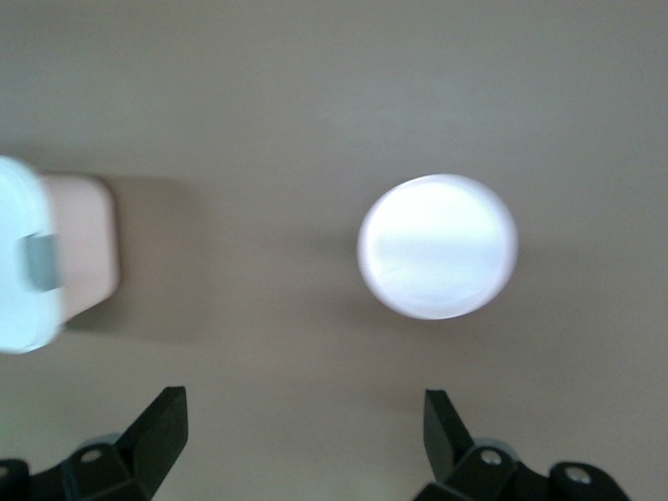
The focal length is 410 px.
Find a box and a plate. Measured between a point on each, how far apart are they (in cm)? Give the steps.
Box: at (21, 261), depth: about 47.3 cm
Plate: at (439, 245), depth: about 51.8 cm
Difference across the image: about 50.6 cm
Depth difference = 51.8 - 47.3 = 4.5 cm
Distance = sqrt(difference across the image^2 + depth difference^2) = sqrt(50.6^2 + 4.5^2) = 50.8 cm
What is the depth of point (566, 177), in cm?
48.3
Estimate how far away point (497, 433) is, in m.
0.557
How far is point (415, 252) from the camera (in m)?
0.526
